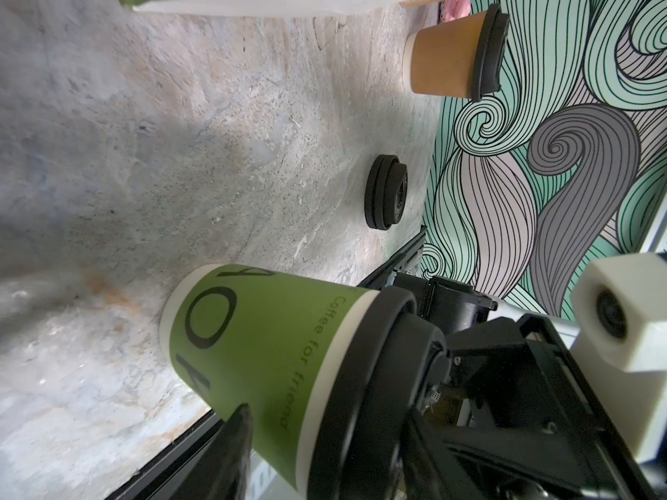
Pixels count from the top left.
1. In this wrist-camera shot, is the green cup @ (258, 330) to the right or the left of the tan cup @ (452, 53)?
Left
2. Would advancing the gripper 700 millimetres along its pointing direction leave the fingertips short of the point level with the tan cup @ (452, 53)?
No
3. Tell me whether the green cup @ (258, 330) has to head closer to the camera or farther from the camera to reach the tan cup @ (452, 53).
Farther
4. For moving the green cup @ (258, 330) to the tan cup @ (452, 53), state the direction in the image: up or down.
Up
